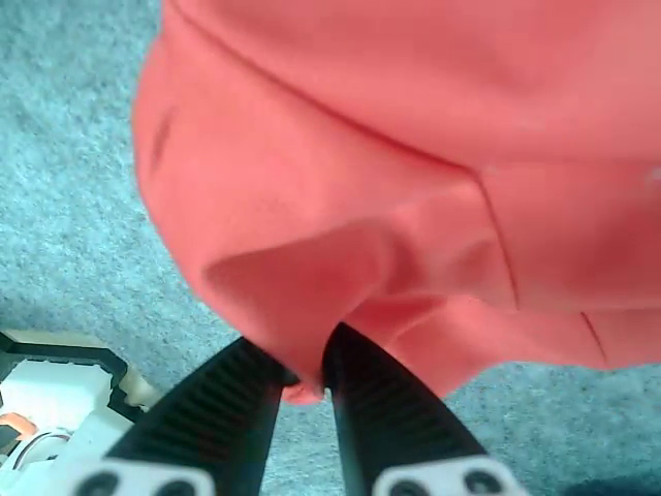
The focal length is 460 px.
Q: What's the camera's distance to the spot at pixel column 139, row 400 (millimetres)? Roughly is fine. Format: JSON
A: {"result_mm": 256}
Q: please estimate depth for the spot at pixel column 492, row 31
(in millimetres) Roughly is fine. Format: JSON
A: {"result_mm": 103}
Q: the spot at pixel column 438, row 352 further than 100 millimetres from cam
Format: JSON
A: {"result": true}
